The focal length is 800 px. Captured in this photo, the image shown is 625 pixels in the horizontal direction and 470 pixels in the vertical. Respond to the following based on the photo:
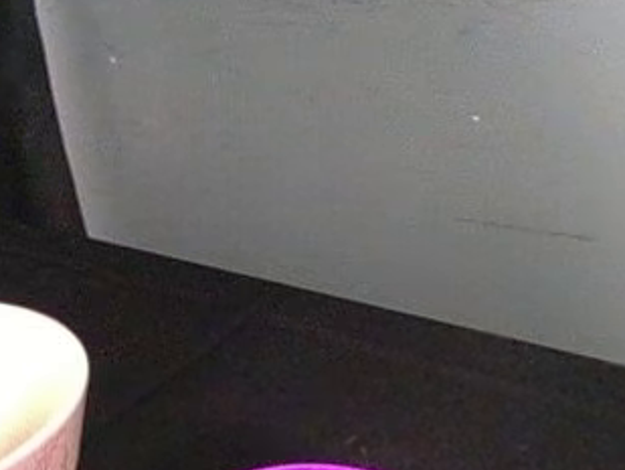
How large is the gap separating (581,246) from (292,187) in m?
0.282

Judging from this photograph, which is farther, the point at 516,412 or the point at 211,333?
the point at 211,333

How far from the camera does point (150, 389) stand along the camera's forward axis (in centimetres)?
36.9

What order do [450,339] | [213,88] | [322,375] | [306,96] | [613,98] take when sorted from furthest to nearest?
[213,88], [306,96], [613,98], [450,339], [322,375]

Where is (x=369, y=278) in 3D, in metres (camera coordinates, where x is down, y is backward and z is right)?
(0.045, -0.804, 0.056)

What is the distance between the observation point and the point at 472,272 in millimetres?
746

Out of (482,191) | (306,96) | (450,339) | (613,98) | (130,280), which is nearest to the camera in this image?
(450,339)

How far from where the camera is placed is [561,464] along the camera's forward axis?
0.318 m

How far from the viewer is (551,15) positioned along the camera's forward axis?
0.649m

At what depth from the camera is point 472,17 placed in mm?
679

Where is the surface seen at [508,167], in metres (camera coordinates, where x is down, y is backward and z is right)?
(-0.055, -0.699, 0.165)

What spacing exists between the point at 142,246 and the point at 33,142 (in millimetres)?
185

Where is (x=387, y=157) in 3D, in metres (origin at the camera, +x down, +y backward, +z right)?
(-0.070, -0.752, 0.067)

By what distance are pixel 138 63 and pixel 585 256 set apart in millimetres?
495

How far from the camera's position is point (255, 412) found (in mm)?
351

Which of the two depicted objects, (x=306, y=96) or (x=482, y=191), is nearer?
(x=482, y=191)

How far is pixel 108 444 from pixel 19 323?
3.26 inches

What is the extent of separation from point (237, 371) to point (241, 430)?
1.86 inches

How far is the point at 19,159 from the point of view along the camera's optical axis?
2.768ft

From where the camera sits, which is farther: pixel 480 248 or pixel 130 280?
pixel 480 248

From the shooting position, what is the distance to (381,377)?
0.376 m

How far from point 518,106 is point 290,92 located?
0.218 meters

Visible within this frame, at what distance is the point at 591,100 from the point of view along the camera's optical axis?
65.2cm
